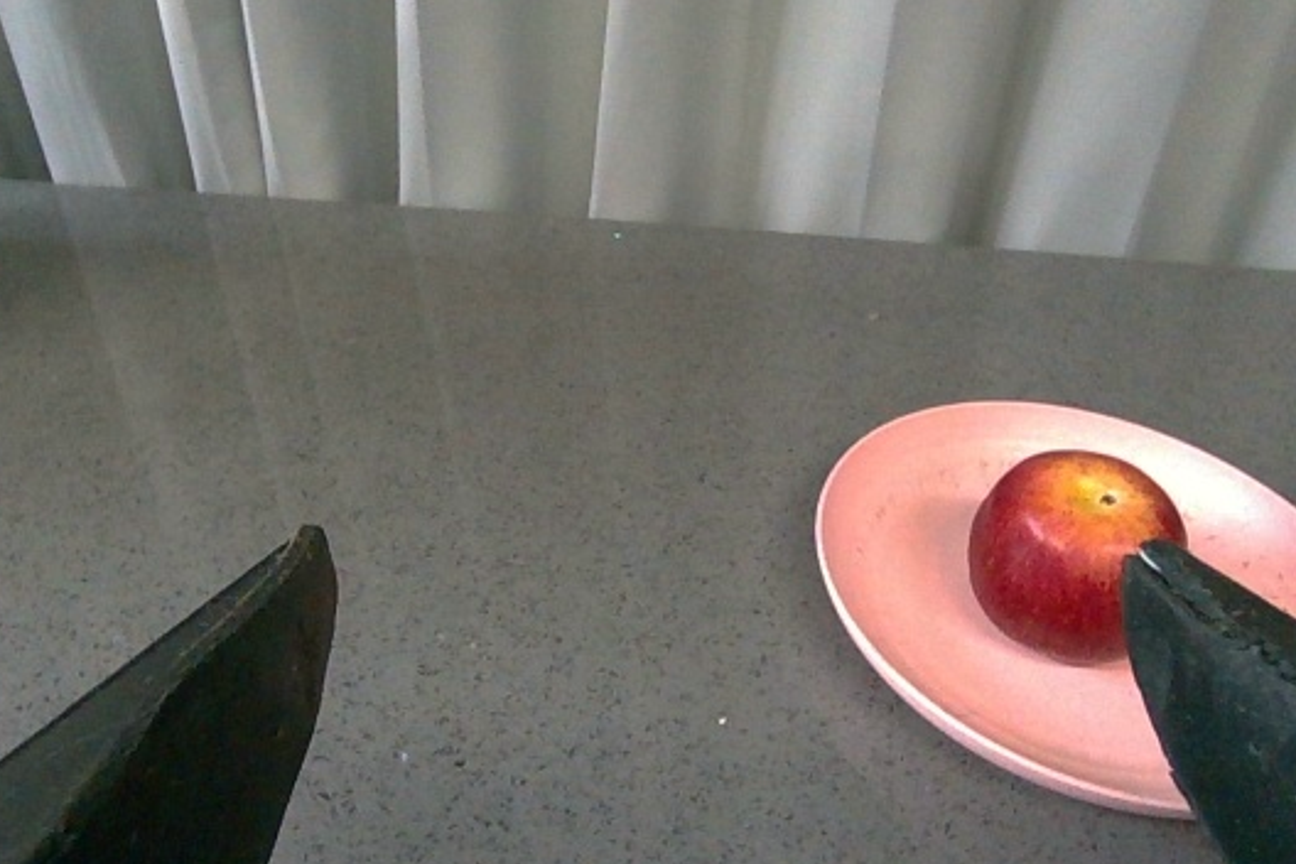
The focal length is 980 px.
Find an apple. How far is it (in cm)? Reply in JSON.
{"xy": [1059, 521], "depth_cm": 36.2}
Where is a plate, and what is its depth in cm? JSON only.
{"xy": [902, 582], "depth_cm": 42.3}
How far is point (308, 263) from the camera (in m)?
0.70
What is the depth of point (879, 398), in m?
0.55
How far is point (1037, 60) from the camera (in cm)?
66.4
